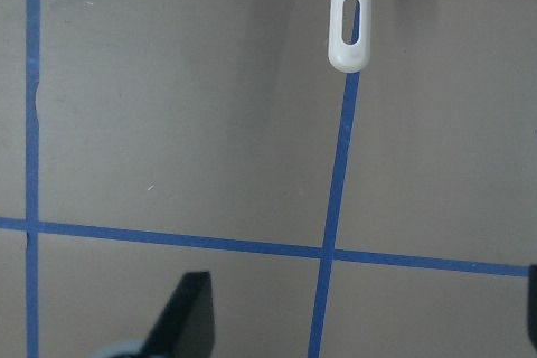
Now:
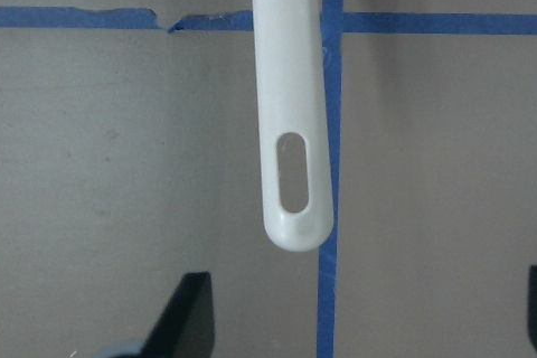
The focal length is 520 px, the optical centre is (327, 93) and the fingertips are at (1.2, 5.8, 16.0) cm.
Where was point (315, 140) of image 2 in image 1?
[365, 4]
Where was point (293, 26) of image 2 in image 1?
out of view
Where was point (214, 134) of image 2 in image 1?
[279, 27]
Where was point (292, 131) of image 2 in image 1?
out of view
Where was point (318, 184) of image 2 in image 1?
[364, 30]
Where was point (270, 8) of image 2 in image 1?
out of view
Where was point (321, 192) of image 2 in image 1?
[366, 35]
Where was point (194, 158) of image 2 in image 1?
[263, 43]
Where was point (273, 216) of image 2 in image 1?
[335, 45]
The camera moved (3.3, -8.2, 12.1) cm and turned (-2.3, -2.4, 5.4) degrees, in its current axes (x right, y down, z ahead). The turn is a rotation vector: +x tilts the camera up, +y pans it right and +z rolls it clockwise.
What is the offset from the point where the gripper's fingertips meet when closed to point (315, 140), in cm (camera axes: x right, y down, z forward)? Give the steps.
In image 1: (365, 4)
Lens distortion: small
With the camera's turn undone = (365, 4) rotated by (2.3, 2.4, -5.4) degrees = (378, -22)
Parallax in y = -22 − 140 = -162 px
Pixels from centre = -22 − 93 = -115 px
Depth = (focal length × move down − pixels from centre × move ahead) / parallax = (520 × (-8.2) − (-115) × 12.1) / (-162) = (-4264 − (-1391.5)) / (-162) = -2872.5 / (-162) = 17.7 cm
Right of the camera = (x − centre x) × depth / focal length = (315 − 327) × 17.7 / 520 = -0.4 cm
Down from the camera = (y − centre y) × depth / focal length = (140 − 93) × 17.7 / 520 = 1.6 cm
From the fingertips = (right, down, depth) − fingertips = (-0.4, 1.6, 17.7) − (1.2, 5.8, 16.0) = (-1.6, -4.2, 1.7) cm
Between the fingers? no
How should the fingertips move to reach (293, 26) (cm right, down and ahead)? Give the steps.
In image 1: out of view, so can't triangulate
Depth ≈ 17.6 cm
Right of the camera = (x − centre x) × depth / focal length = (293 − 327) × 17.6 / 520 = -1.2 cm
Down from the camera = (y − centre y) × depth / focal length = (26 − 93) × 17.6 / 520 = -2.3 cm
From the fingertips = (right, down, depth) − fingertips = (-1.2, -2.3, 17.6) − (1.2, 5.8, 16.0) = (-2.4, -8.1, 1.6) cm
Between the fingers? no
